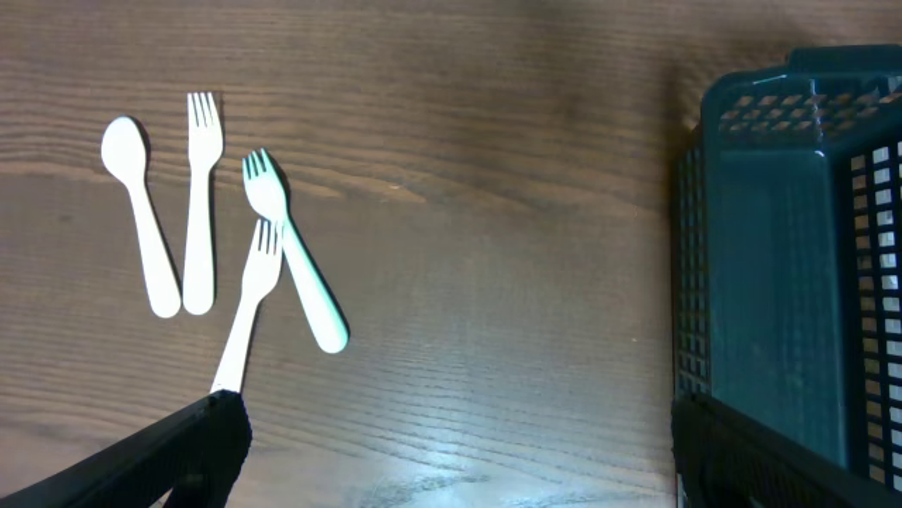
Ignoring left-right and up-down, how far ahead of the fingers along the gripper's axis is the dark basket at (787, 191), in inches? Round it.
9
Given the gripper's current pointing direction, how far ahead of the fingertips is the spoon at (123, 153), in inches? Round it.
11
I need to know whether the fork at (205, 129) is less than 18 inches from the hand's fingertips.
Yep
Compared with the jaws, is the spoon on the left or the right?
left
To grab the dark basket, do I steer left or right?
right
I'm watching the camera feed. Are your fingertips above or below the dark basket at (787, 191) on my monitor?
Below
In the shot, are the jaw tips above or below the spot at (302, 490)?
Above
